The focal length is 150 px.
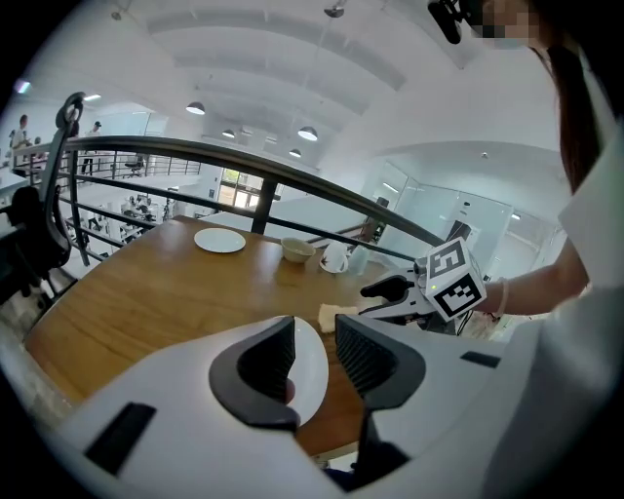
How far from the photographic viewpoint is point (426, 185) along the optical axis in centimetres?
350.8

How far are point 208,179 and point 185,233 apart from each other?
5229mm

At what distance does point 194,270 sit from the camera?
0.26 meters

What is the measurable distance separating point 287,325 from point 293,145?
5.81 m

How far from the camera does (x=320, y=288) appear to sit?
0.39 meters

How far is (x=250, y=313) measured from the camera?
23.9cm

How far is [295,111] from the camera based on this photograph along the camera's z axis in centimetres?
335.8

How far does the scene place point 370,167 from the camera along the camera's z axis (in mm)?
2981

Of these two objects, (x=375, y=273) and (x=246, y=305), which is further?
(x=375, y=273)

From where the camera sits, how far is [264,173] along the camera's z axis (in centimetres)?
52.1

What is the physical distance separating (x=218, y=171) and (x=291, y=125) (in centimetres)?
279.7

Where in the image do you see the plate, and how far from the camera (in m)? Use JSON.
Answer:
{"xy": [310, 376], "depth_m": 0.169}

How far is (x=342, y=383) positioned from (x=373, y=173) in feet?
11.99

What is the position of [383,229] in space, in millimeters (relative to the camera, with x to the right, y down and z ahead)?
(1931, -553, 3978)

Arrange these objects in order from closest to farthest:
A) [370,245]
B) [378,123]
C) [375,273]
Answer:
[375,273], [370,245], [378,123]

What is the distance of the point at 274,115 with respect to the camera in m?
3.58

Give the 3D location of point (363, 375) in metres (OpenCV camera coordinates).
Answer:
(0.030, 0.081, 0.075)

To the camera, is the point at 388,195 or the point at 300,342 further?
the point at 388,195
